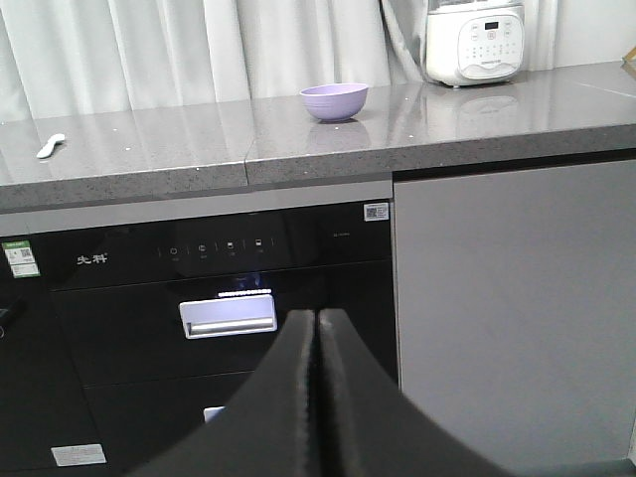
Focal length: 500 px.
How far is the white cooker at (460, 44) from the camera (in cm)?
115.5
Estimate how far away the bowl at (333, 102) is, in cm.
93.5
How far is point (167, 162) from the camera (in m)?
0.788
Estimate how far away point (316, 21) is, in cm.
128.6
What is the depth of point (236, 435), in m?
0.068
